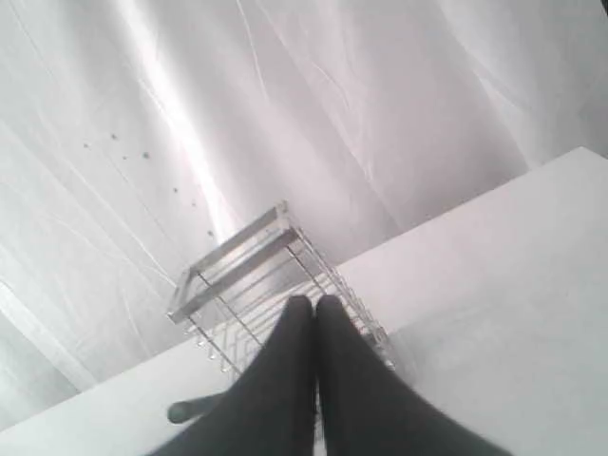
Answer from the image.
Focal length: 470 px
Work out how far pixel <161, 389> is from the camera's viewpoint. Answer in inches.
28.9 inches

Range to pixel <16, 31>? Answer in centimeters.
79.4 centimeters

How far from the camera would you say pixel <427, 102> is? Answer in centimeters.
80.7 centimeters

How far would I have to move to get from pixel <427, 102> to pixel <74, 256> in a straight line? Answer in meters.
0.728 meters

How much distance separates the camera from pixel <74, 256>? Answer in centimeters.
92.5 centimeters

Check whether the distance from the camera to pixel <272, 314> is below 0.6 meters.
no

